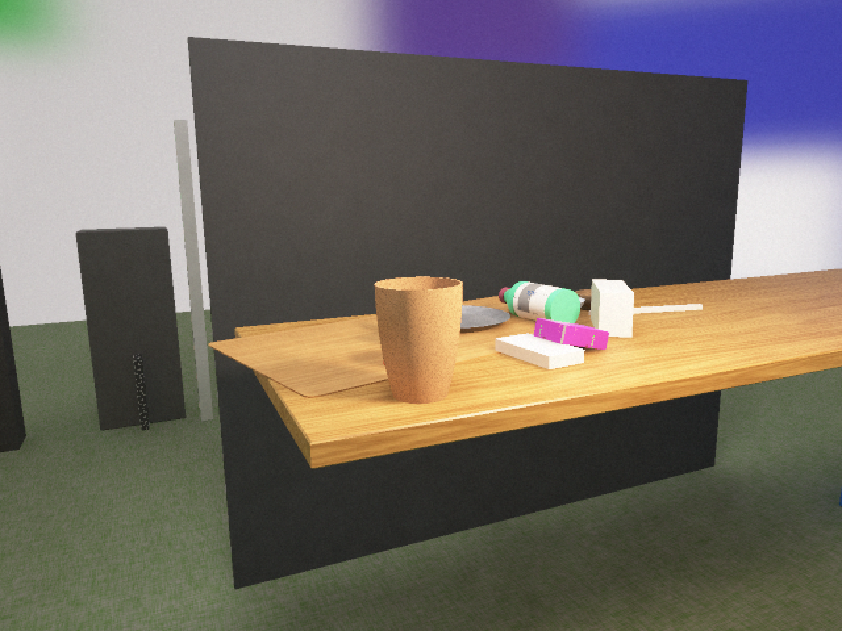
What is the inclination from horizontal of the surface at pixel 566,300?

90 degrees

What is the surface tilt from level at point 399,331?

84 degrees

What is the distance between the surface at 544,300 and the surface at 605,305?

0.106 metres

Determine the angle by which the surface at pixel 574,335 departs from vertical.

0 degrees

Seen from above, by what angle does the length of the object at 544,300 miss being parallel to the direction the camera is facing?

29 degrees

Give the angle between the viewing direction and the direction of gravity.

78 degrees

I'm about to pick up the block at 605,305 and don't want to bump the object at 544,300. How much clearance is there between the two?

0.023 metres

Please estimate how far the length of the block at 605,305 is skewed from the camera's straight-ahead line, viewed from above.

10 degrees

